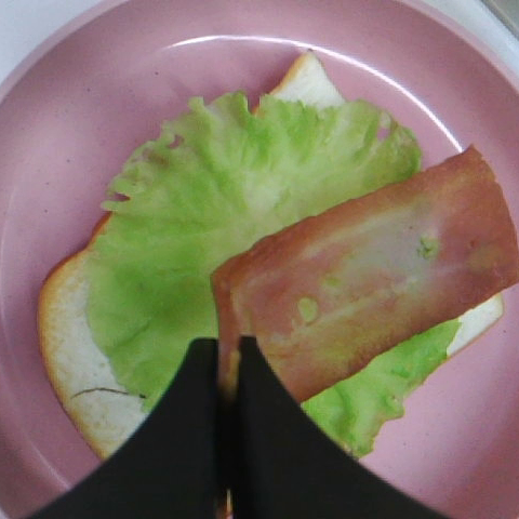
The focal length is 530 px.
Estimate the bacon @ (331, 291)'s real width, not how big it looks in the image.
37 millimeters
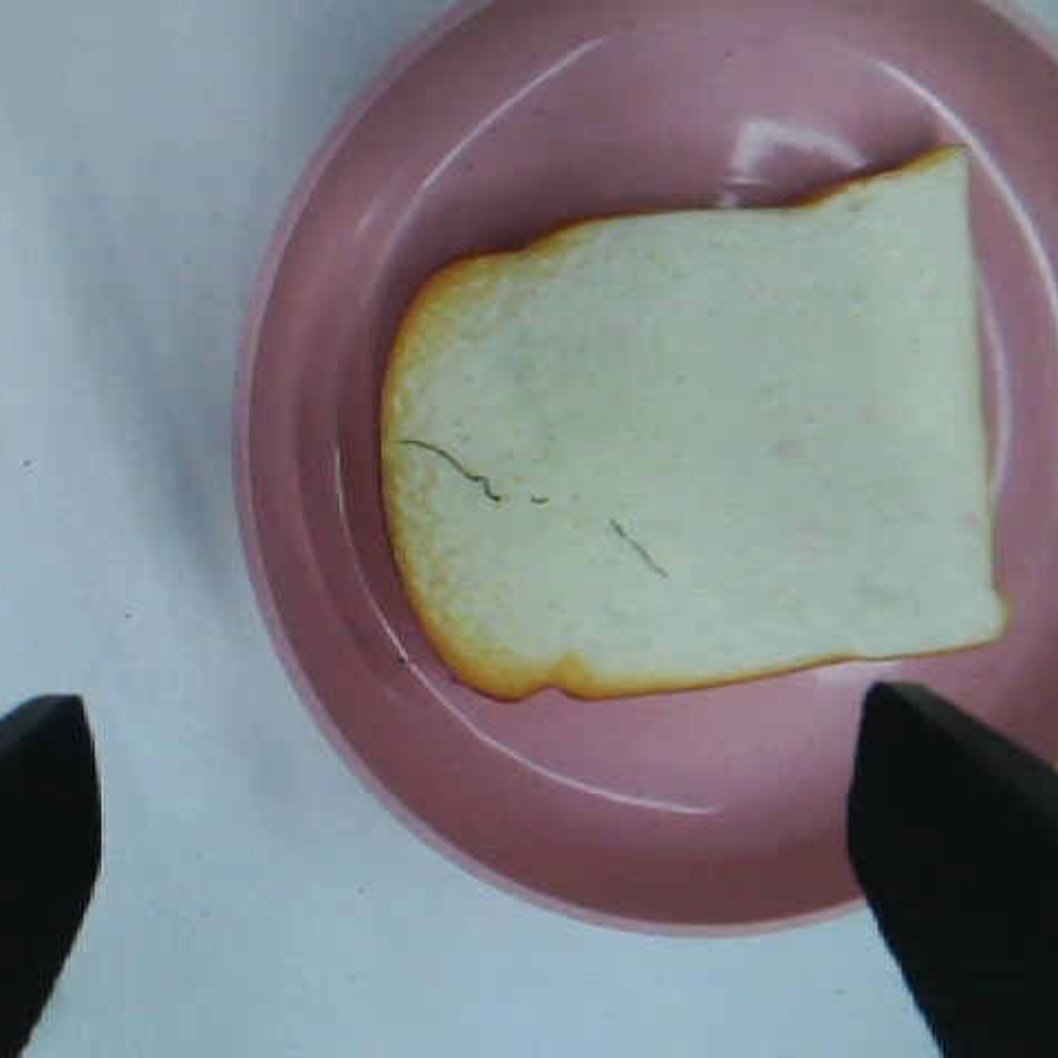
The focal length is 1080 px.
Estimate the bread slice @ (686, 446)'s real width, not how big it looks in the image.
131 millimeters
